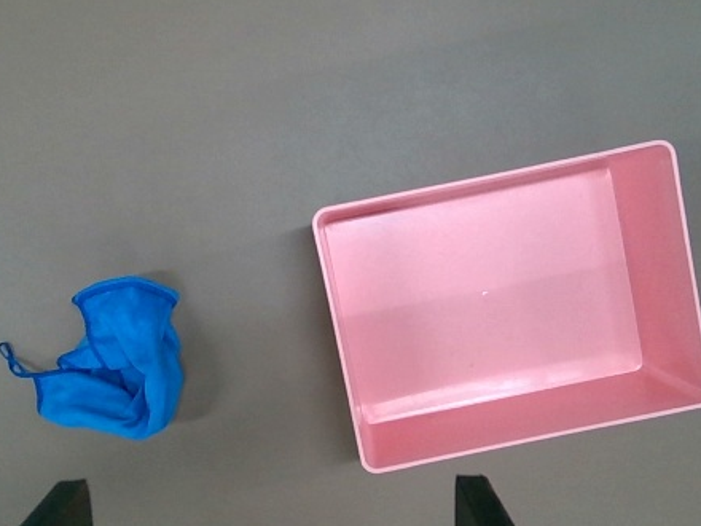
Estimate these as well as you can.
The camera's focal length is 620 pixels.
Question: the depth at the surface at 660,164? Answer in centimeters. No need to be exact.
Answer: 56 centimetres

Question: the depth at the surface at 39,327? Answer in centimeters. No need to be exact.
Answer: 63 centimetres

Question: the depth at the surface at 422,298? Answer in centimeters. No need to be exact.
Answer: 64 centimetres

